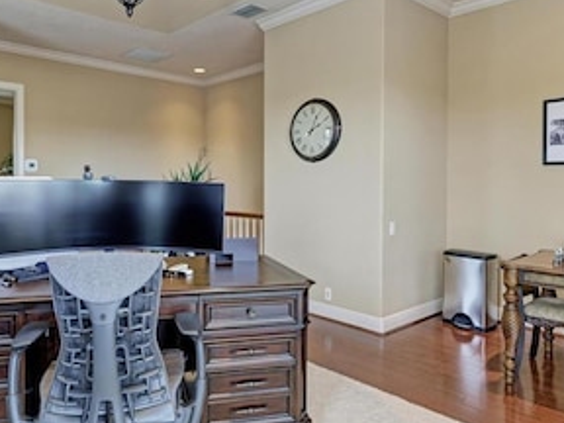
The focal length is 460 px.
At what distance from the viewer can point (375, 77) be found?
14.3 feet

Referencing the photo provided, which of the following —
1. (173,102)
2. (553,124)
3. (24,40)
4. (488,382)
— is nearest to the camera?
(488,382)

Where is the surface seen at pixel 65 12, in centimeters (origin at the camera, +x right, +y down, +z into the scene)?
(-235, -215, 463)

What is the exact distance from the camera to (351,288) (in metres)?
4.70

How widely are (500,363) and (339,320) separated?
57.6 inches

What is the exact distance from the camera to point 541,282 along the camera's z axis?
3453 millimetres

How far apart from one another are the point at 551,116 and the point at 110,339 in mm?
4429

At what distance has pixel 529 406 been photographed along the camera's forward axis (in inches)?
124

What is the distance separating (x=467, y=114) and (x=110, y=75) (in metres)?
4.93

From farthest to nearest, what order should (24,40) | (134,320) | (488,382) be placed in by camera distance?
(24,40) → (488,382) → (134,320)

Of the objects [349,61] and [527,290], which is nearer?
[527,290]

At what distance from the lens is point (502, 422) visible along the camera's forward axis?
293cm

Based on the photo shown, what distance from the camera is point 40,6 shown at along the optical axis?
4.45 meters

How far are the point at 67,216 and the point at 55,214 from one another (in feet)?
0.21

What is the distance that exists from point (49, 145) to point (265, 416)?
17.1 feet

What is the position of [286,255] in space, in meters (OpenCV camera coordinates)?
(0.01, 0.47, 5.22)

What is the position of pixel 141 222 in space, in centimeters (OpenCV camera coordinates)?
(-86, 6, 270)

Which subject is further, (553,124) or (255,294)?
(553,124)

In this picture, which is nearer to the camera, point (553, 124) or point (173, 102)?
point (553, 124)

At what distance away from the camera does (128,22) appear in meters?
5.08

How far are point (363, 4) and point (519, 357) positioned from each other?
3.21 metres

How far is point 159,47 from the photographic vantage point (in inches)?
236

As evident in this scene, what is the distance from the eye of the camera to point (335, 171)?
15.5 ft
